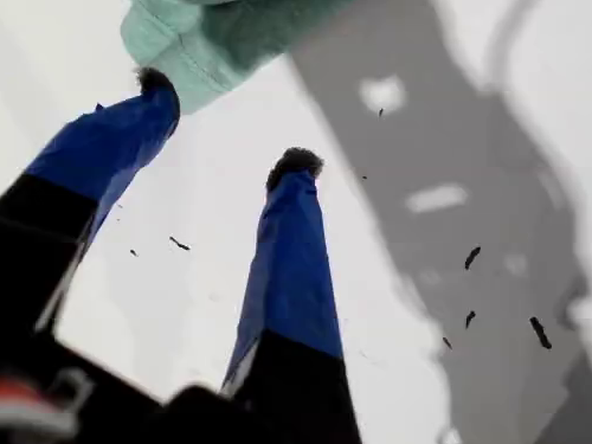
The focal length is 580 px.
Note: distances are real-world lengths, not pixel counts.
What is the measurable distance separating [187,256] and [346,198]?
9.0cm

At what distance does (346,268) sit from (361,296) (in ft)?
0.049

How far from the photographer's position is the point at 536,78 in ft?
0.559

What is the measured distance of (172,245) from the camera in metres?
0.268

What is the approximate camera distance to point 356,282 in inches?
9.33

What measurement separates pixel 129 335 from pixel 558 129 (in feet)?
0.801

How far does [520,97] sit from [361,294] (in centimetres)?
10.1

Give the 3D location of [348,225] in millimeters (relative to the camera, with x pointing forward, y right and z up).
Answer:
(223, 20, -1)

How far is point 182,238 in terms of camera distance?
0.860 feet

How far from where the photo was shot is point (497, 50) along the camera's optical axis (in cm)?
17.0

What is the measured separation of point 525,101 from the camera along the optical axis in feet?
0.574

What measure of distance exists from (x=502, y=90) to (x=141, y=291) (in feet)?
0.660

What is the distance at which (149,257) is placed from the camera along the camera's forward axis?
27.9cm

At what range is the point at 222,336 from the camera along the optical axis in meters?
0.290

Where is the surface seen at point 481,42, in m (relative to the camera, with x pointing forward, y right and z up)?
(0.170, 0.053, 0.052)

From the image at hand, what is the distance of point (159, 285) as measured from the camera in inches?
11.40

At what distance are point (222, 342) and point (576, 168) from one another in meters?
0.183

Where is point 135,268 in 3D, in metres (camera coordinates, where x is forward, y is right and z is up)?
(0.288, -0.080, -0.023)
